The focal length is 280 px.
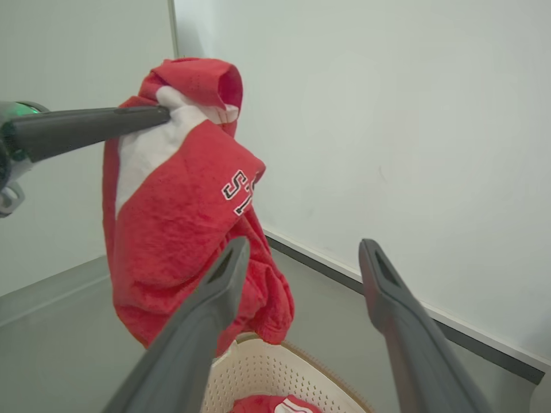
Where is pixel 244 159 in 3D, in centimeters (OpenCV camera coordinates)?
(-2.0, -3.1, 19.1)

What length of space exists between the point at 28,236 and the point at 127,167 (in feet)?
2.449

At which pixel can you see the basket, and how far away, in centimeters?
(263, 373), 48.8 centimeters

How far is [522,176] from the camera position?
44.0 cm

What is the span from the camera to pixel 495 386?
50.4 centimetres

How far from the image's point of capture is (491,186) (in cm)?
47.9

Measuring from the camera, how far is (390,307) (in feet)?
0.240

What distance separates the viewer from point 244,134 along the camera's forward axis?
950 millimetres

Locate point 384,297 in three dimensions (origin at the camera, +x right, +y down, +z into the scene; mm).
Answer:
(31, 26, 76)

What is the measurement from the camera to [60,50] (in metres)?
0.666

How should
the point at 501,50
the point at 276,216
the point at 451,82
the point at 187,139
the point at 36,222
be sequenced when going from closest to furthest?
the point at 187,139 < the point at 501,50 < the point at 451,82 < the point at 36,222 < the point at 276,216

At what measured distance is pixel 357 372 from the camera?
1.884ft

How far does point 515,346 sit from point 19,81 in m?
1.206

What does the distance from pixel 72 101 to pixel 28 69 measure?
0.096m

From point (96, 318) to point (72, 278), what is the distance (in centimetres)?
15.2

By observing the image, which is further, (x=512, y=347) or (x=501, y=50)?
(x=512, y=347)

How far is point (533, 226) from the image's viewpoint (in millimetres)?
443

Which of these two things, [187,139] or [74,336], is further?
[74,336]
